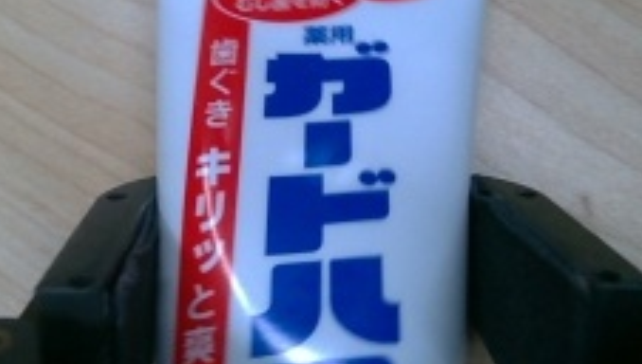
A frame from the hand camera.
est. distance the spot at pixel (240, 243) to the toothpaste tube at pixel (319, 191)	0.013 metres.
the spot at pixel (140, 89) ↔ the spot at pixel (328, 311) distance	0.059 metres.
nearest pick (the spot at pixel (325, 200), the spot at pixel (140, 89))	The spot at pixel (325, 200).
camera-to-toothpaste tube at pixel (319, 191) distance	0.083 metres.
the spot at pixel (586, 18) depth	0.123 metres.
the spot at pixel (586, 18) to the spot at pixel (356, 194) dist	0.070 metres.
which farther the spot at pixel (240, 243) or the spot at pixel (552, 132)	The spot at pixel (552, 132).
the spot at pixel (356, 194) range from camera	0.083 metres.
